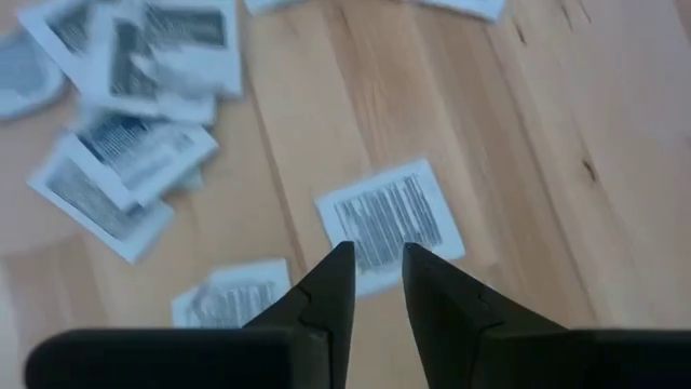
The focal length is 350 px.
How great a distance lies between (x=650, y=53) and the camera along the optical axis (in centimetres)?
17.9

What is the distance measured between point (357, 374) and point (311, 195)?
0.279ft

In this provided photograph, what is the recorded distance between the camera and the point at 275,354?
0.036 meters

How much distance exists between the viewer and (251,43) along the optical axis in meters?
0.175

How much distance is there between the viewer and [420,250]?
0.100 metres

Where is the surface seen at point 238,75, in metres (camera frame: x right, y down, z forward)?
(-0.051, -0.057, 0.166)

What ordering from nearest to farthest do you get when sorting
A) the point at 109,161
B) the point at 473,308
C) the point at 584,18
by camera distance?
the point at 473,308
the point at 109,161
the point at 584,18

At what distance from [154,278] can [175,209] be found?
0.109 ft

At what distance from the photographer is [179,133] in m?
0.163

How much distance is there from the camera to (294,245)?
165mm

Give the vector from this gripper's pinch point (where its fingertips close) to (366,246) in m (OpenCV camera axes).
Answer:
(-0.001, 0.005, 0.056)

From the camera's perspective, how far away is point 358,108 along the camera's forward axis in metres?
0.173

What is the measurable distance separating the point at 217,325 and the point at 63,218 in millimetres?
89

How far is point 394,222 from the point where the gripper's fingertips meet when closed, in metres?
0.059

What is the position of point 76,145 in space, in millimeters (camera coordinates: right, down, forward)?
(-120, -22, 155)

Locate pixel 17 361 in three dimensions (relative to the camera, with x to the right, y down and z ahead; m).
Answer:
(-0.148, 0.074, 0.158)

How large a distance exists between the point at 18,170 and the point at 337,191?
152 millimetres

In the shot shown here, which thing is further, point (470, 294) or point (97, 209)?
point (97, 209)

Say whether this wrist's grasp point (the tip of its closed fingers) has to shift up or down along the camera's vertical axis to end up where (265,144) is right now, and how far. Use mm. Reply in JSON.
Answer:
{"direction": "up", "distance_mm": 43}

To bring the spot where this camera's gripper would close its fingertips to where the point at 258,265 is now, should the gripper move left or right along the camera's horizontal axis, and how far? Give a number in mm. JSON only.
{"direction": "left", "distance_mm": 51}

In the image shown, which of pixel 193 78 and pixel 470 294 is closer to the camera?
pixel 470 294

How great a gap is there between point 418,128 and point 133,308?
158 millimetres

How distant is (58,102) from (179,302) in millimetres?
114

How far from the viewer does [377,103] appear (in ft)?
0.568

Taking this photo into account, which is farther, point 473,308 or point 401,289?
point 401,289

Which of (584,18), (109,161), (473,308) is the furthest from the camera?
(584,18)

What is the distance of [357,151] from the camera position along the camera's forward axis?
0.171 meters
